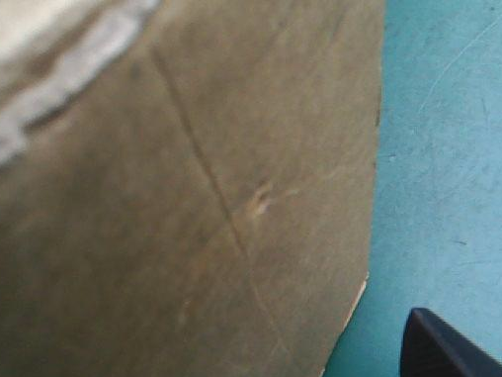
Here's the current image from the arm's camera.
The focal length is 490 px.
What's the camera depth reading for the smooth teal-green cover near 479,220? Give it in cm. Format: JSON
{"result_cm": 21.1}
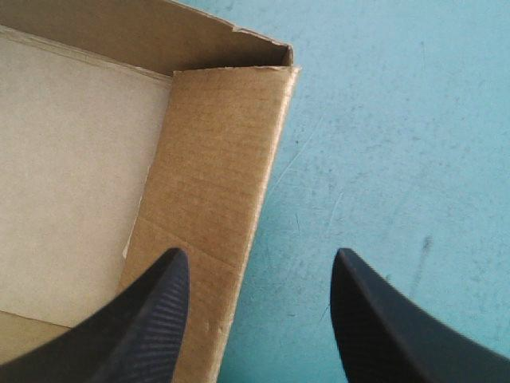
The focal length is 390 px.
What's the camera depth reading for the box near 144,107? Give it in cm. Format: JSON
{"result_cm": 26.8}
